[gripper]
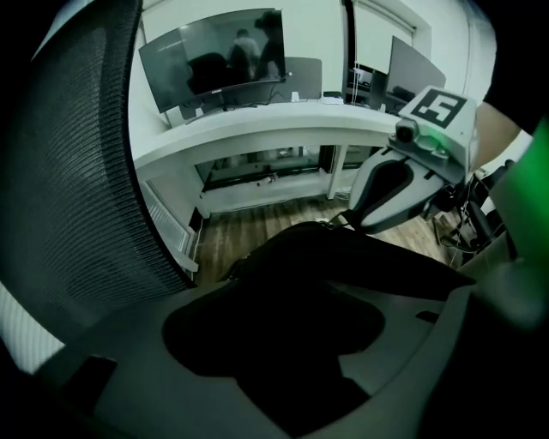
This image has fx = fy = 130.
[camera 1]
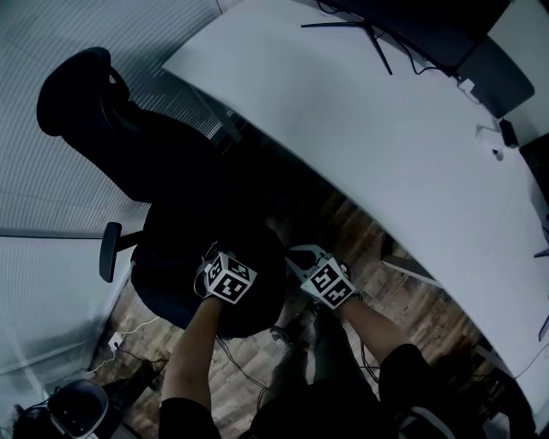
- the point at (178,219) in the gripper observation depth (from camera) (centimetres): 89.9
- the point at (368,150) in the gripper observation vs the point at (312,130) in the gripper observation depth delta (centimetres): 106.9
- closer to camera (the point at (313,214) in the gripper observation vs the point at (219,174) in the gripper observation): point at (313,214) in the gripper observation
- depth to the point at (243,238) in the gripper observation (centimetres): 101.9
